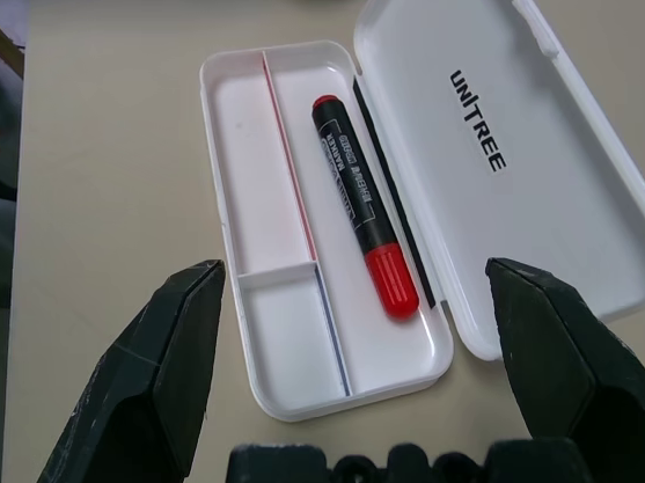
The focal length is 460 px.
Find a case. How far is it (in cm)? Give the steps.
Location: (496, 156)
Endpoints: (224, 245), (599, 109)
Size in the image = sqrt((599 - 224)^2 + (245 - 109)^2) = 399 px
Actual size ≈ 15.8 cm
Distance from the camera = focal length * actual size / size in the image = 460 * 15.8 / 399 = 18.2 cm
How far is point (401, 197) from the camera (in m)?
0.227
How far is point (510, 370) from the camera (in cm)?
10.8
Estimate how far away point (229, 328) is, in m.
0.205
